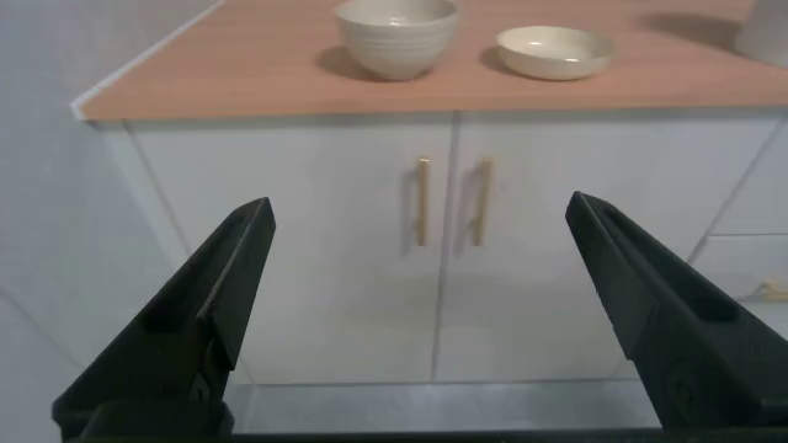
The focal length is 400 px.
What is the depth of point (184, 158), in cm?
46.2
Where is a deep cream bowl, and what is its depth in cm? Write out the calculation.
Location: (397, 33)
Edges: (342, 40), (450, 40)
Size in the image = 450 - 342 = 108 px
Physical size: about 11.5 cm
Depth = focal length * physical size / size in the image = 400 * 11.5 / 108 = 42.6 cm
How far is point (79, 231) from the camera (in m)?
0.398
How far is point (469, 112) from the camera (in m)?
0.434
